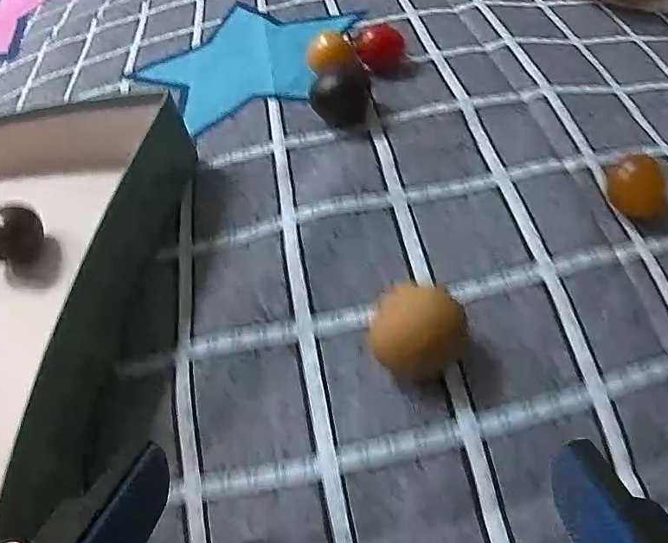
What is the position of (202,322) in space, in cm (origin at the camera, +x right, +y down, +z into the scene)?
(-4.3, 1.6, 16.9)

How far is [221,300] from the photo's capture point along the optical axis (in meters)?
0.17

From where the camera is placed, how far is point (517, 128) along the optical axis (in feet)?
0.66

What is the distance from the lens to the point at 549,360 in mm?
145

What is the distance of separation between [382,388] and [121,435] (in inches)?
3.19

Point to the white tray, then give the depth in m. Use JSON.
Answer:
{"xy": [147, 175], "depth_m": 0.177}

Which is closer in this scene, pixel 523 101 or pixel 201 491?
pixel 201 491

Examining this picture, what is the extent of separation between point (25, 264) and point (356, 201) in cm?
13.4

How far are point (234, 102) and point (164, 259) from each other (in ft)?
0.29

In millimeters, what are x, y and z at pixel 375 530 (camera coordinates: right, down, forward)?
(10, 66, 126)

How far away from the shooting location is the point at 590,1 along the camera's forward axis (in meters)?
0.26

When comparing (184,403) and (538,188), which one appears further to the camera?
(538,188)

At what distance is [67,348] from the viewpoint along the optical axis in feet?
0.45

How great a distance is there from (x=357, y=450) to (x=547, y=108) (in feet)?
0.52

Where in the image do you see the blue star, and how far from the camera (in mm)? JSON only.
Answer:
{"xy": [260, 62], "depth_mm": 252}

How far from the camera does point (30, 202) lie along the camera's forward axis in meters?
0.21

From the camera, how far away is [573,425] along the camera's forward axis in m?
0.13

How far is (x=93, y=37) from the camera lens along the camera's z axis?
1.009 ft

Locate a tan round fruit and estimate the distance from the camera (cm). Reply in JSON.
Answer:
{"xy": [417, 332], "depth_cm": 13.4}

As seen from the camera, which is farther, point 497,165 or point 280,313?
point 497,165
